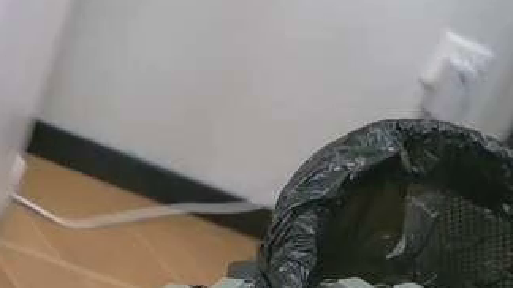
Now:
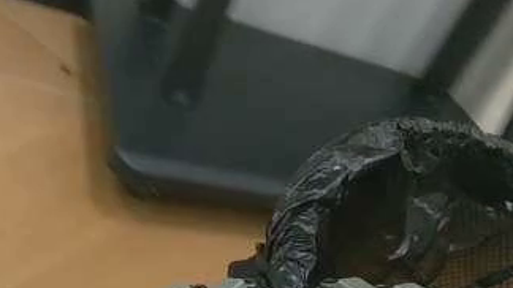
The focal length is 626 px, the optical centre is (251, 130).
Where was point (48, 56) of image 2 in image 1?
out of view
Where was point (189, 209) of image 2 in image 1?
out of view
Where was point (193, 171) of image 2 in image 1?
out of view
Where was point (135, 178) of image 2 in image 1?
out of view
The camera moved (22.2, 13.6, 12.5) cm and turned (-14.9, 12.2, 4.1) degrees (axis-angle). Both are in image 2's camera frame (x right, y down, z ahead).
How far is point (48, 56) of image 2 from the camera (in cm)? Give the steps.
Match in image 1: out of view, so can't triangulate
Depth ≈ 85.2 cm
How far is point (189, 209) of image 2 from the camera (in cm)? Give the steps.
Match in image 1: out of view, so can't triangulate
Depth ≈ 71.2 cm
